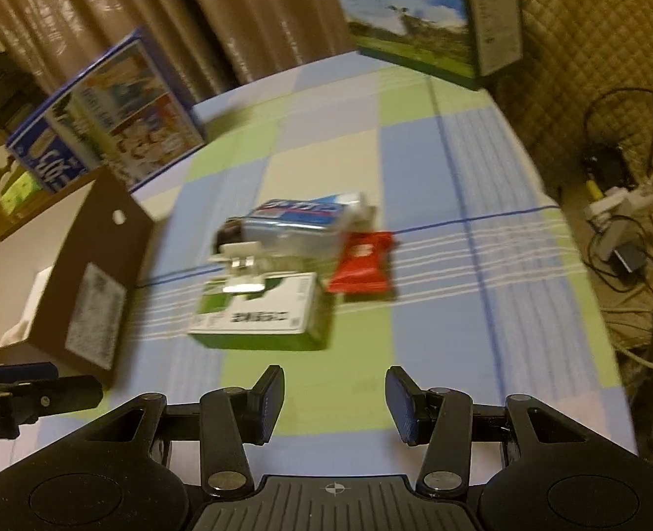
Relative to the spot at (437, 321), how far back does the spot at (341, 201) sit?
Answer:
68 millimetres.
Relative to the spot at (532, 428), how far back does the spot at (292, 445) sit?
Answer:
180 millimetres.
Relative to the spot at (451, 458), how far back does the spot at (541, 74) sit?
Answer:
447 millimetres.
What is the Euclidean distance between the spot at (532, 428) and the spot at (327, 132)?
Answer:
452 millimetres.
